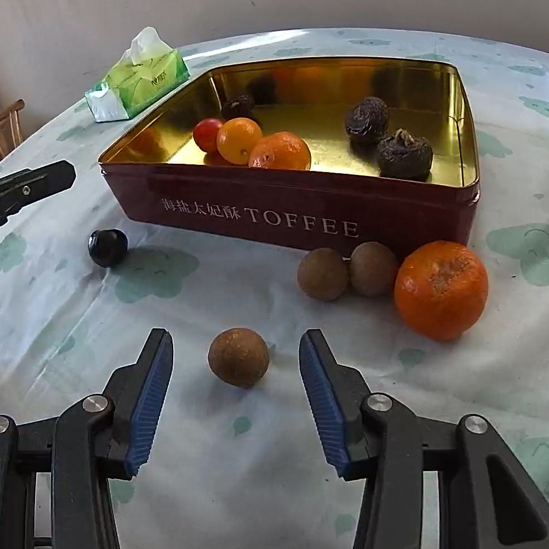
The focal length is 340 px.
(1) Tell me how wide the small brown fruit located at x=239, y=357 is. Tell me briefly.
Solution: Around 2.5 cm across.
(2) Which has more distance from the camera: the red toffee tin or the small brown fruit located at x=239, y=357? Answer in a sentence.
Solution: That's the red toffee tin.
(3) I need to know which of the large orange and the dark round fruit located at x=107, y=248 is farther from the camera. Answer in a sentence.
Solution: That's the dark round fruit.
